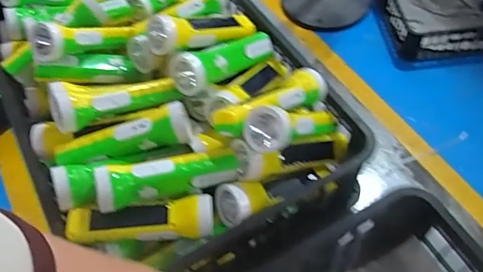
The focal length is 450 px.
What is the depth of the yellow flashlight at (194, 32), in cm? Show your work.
Opposite edges: (147, 38), (248, 18)
Real size ≈ 15.1 cm
Apparent size = √((248 − 147)² + (38 − 18)²) = 103 px
Distance from the camera = focal length × real size / apparent size = 450 × 15.1 / 103 = 66.0 cm
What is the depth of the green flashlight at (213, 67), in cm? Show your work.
Opposite edges: (173, 82), (269, 35)
Real size ≈ 15.3 cm
Apparent size = √((269 − 173)² + (82 − 35)²) = 107 px
Distance from the camera = focal length × real size / apparent size = 450 × 15.3 / 107 = 64.3 cm
